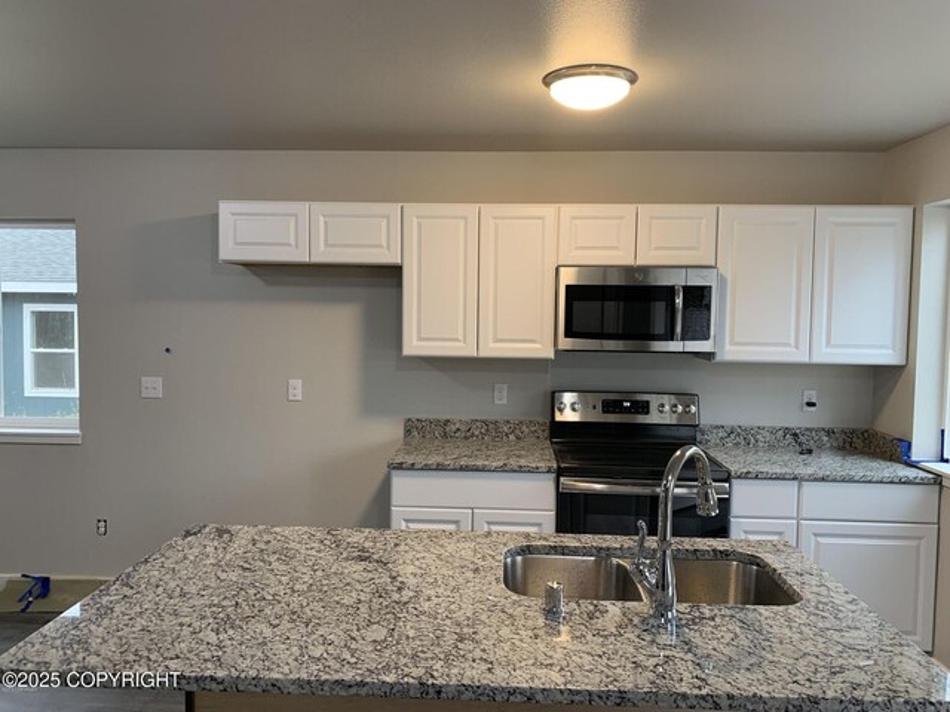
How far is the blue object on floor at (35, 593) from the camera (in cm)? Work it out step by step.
Edges: (24, 574), (24, 612)
Actual size ≈ 20.5 cm
Size in the image = 612 − 574 = 38 px
Focal length ≈ 680 px
Distance = focal length × actual size ÷ size in the image = 680 × 20.5 ÷ 38 = 366.8 cm
